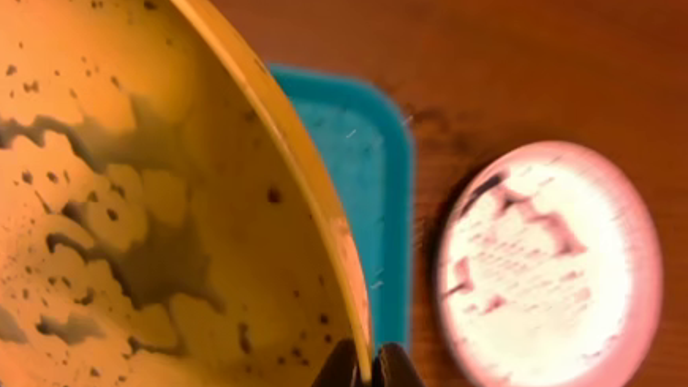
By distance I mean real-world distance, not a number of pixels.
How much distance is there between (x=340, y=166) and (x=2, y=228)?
0.691 ft

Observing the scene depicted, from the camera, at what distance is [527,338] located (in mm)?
348

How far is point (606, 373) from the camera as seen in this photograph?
14.08 inches

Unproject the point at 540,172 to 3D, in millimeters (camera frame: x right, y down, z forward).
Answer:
(140, -15, 358)

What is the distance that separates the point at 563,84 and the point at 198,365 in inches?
14.09

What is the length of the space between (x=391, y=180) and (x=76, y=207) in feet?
0.736

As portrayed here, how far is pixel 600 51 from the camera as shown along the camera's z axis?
1.331 feet

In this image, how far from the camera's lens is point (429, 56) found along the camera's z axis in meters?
0.358

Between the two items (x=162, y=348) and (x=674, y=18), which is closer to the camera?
(x=162, y=348)

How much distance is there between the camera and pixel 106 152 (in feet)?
0.398

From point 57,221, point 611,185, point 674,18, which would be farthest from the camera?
point 674,18

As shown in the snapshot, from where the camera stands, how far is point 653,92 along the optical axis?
41.9 centimetres

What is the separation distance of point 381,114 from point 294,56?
0.221 ft

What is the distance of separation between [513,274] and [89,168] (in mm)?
290

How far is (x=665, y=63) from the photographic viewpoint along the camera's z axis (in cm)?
42.6

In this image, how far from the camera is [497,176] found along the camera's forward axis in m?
0.343

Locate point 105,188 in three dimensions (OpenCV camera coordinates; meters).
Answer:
(-0.057, -0.001, 0.124)

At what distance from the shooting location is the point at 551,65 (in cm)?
38.9

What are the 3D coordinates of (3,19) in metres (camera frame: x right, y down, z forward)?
(-0.077, -0.040, 0.118)

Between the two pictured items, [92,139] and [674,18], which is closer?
[92,139]

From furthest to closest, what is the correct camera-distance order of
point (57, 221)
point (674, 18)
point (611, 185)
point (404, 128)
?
point (674, 18)
point (611, 185)
point (404, 128)
point (57, 221)

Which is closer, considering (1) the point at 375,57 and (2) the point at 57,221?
(2) the point at 57,221

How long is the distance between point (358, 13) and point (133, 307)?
270 mm
